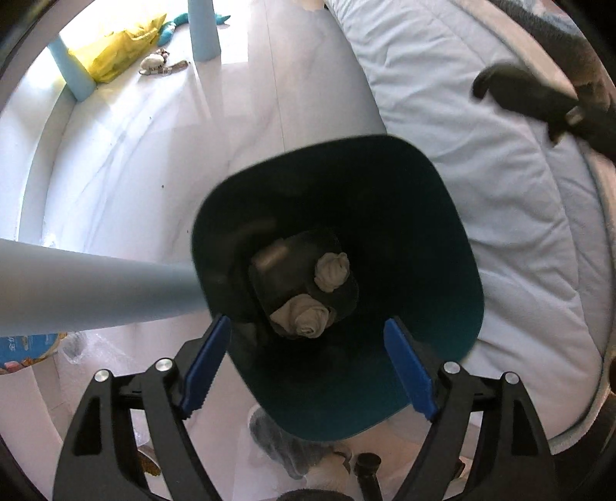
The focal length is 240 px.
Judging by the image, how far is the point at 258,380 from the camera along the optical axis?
0.158 m

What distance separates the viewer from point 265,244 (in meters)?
0.395

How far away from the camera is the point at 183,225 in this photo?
409 millimetres

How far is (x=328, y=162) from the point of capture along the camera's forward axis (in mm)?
202

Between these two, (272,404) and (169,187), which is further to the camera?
(169,187)

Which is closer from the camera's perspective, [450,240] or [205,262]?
[205,262]

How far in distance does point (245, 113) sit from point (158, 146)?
8.43 inches

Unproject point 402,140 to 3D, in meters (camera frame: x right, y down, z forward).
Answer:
(0.087, -0.104, 0.183)

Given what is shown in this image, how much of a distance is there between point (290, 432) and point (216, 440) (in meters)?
0.388

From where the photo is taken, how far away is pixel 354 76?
1.737 ft

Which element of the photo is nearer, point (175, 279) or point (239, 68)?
point (175, 279)

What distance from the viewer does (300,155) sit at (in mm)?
170

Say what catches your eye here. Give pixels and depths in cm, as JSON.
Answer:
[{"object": "dark teal trash bin", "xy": [454, 278], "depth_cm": 21.2}]

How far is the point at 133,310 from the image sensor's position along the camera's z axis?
155 millimetres

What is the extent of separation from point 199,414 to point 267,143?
0.582 metres

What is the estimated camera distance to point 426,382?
0.216 feet

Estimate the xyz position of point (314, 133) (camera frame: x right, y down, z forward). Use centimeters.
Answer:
(1.8, -27.2, 47.9)

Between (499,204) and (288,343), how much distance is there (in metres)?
0.354
